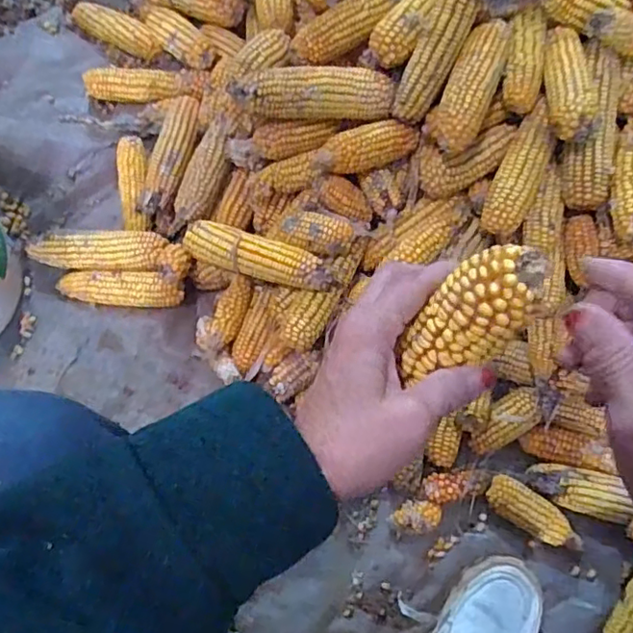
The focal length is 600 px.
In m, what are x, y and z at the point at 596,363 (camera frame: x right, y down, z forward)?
(0.118, 0.020, 0.252)

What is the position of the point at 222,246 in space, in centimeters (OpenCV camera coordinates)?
(-10.8, -8.0, 68.8)

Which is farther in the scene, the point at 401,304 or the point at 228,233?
the point at 228,233

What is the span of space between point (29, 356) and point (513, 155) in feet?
2.002

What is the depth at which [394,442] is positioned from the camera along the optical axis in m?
0.264

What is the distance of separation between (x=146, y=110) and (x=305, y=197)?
28.4 cm

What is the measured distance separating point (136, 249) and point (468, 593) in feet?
1.782

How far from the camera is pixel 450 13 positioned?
1.974 ft

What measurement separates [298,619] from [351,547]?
0.314 ft

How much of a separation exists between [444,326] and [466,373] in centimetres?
2.5

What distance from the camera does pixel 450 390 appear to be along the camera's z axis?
11.13 inches

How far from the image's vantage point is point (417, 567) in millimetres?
688

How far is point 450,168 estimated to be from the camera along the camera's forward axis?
660mm

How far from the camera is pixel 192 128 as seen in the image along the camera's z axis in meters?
0.767

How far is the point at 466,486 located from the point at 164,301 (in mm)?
419

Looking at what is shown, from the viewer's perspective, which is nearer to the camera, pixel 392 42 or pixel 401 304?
pixel 401 304

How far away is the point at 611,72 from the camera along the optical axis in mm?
614

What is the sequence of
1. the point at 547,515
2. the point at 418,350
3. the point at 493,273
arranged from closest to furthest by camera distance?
the point at 493,273 → the point at 418,350 → the point at 547,515

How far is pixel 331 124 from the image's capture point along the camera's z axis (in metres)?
0.676

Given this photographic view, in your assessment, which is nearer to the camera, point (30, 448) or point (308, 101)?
point (30, 448)

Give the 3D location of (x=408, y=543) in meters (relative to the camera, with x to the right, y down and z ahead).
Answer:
(0.106, 0.261, 0.690)

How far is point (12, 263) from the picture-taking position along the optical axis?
0.742 meters

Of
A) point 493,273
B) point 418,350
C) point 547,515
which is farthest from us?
point 547,515
